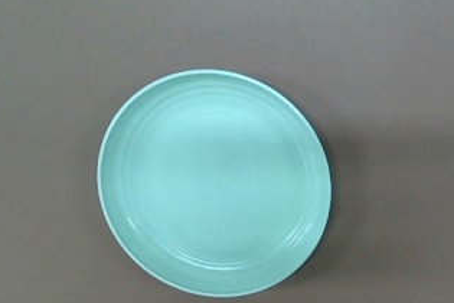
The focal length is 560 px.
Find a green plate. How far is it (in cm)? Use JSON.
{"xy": [214, 179], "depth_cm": 49.0}
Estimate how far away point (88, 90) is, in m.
0.472
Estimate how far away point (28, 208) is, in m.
0.511
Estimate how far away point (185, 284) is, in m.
0.505
